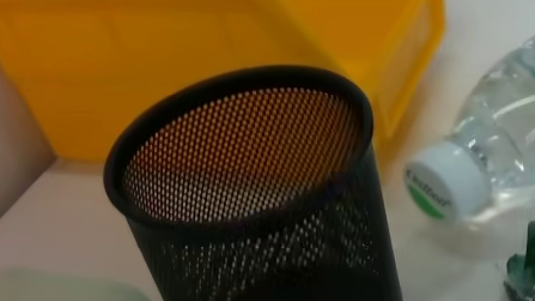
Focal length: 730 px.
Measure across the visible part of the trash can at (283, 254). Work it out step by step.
Real size ≈ 7.5 cm
Endpoints: (154, 276), (389, 237)
Size in pixels = √((389 − 154)² + (276 − 237)²) = 238 px
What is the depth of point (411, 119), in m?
0.39
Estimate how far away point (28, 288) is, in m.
0.26
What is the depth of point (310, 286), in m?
0.21
